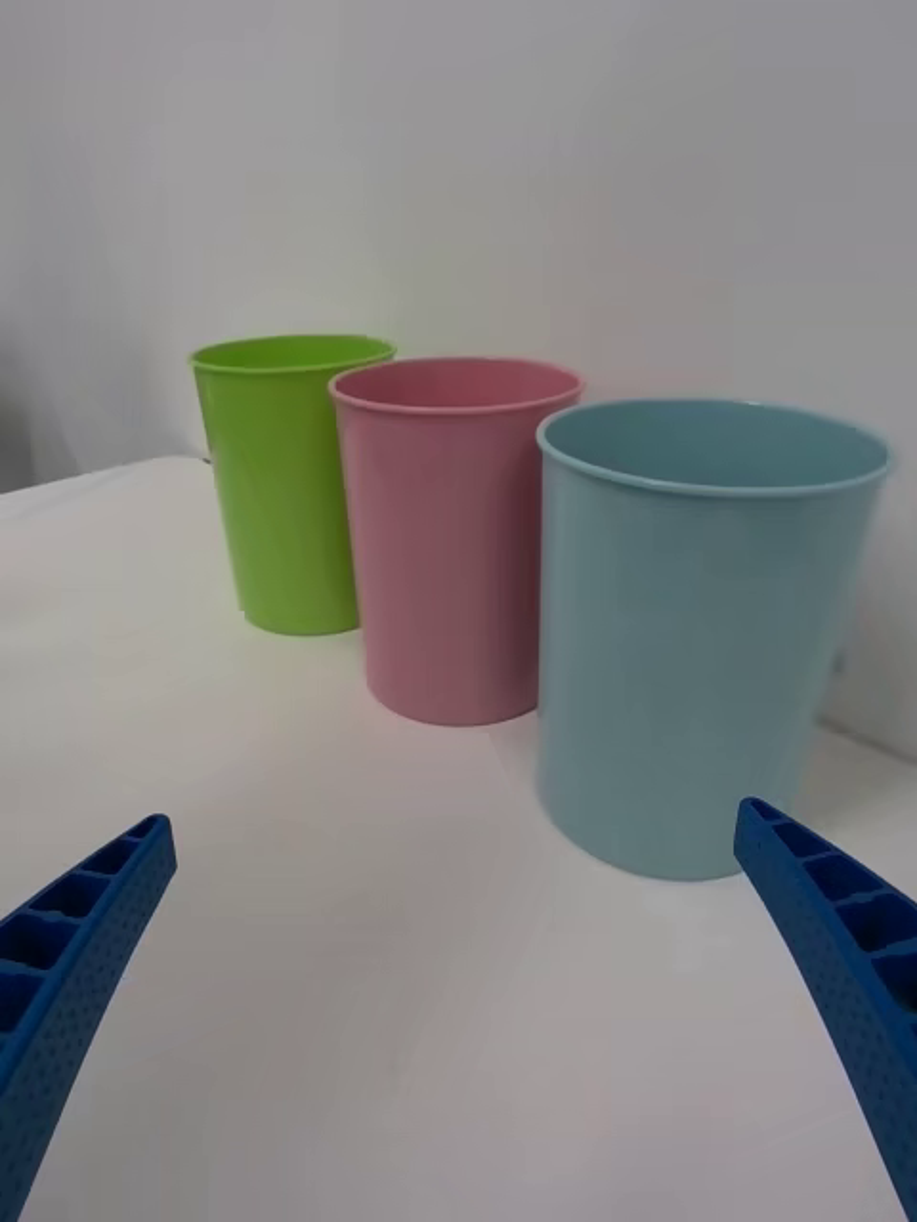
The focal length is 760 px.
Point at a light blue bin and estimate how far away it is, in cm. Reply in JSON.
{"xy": [702, 631], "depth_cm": 33.1}
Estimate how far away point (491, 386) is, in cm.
54.7
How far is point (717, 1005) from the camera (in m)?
0.340
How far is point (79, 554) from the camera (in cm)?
80.9
